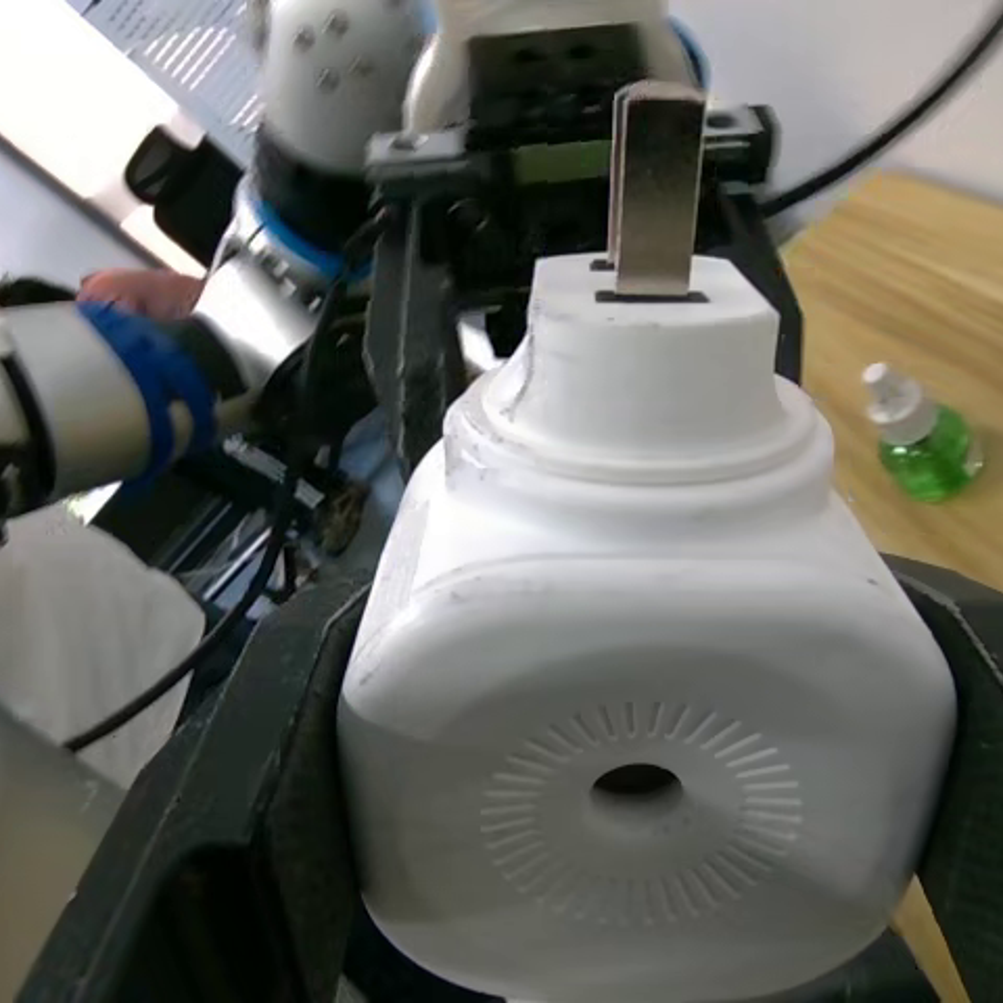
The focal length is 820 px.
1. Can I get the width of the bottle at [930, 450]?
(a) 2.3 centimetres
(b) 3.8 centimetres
(b)
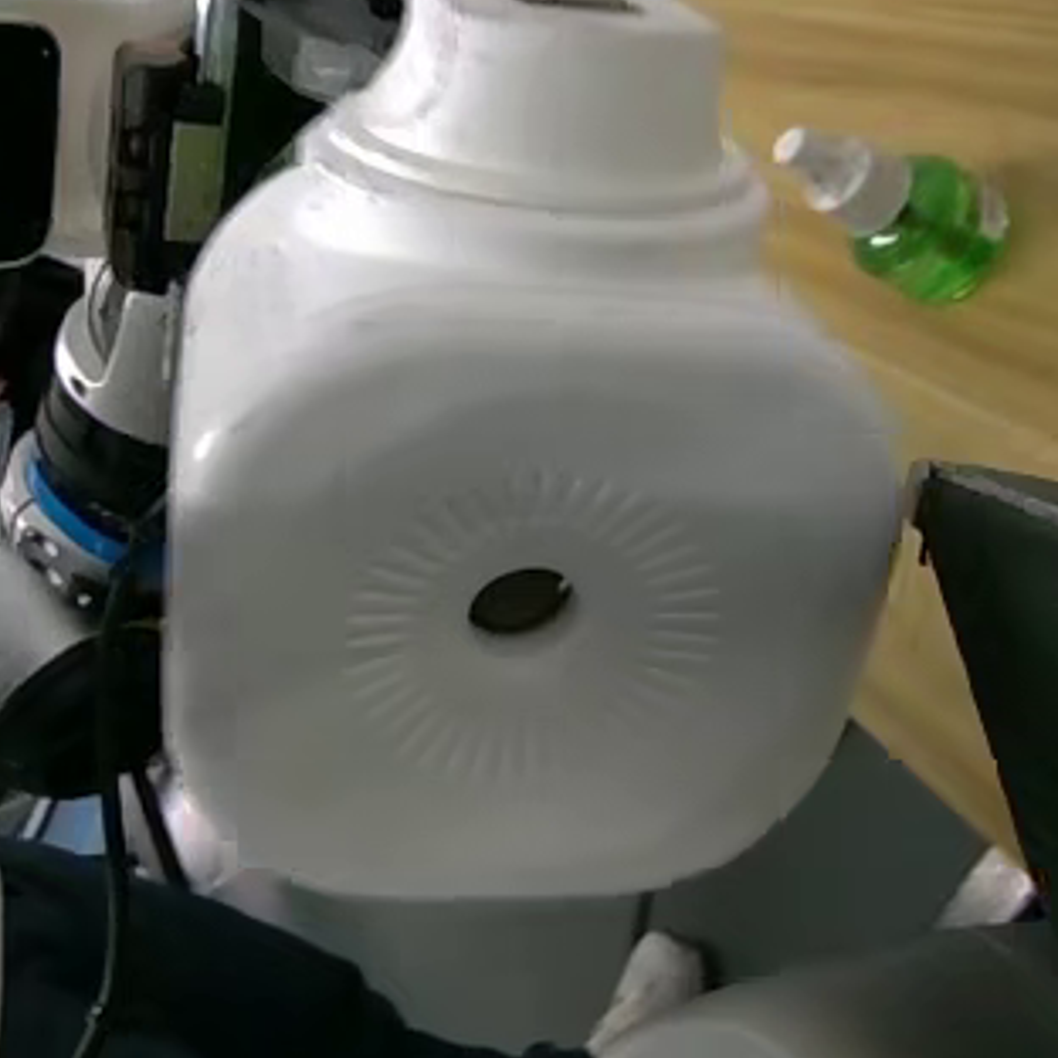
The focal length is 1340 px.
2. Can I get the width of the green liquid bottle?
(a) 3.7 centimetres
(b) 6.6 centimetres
(a)
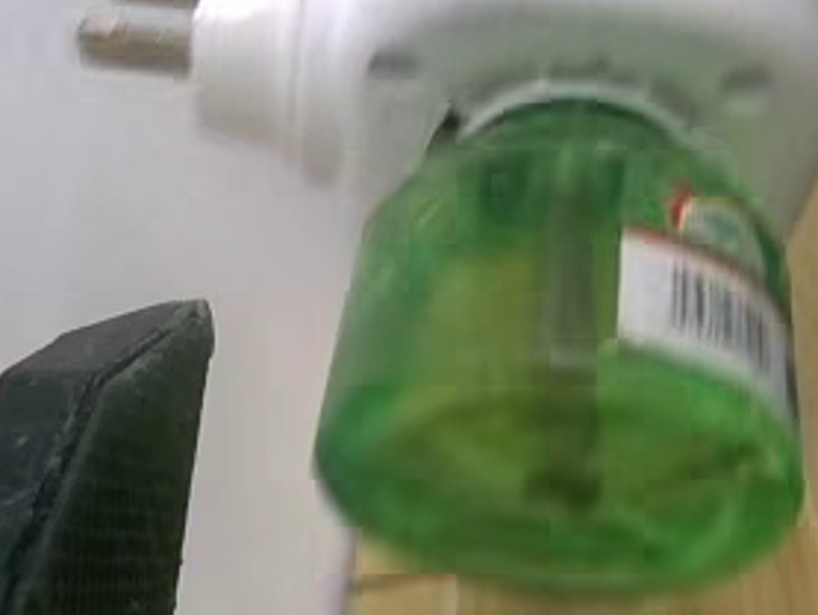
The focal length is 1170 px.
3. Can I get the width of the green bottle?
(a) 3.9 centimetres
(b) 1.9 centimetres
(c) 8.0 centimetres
(a)
